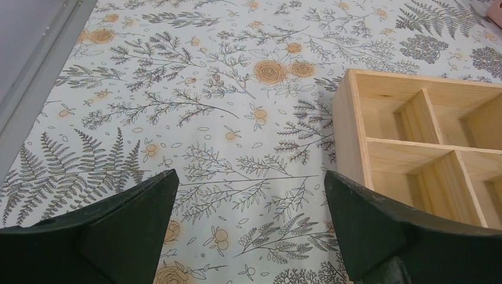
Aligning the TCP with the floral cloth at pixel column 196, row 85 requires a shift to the left.
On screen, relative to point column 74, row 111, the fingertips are lower.
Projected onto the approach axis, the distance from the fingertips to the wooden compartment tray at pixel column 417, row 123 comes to 0.10 m.
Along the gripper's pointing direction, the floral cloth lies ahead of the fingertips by 0.16 m.
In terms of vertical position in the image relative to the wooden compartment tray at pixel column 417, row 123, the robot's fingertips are further down.
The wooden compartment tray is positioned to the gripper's right.
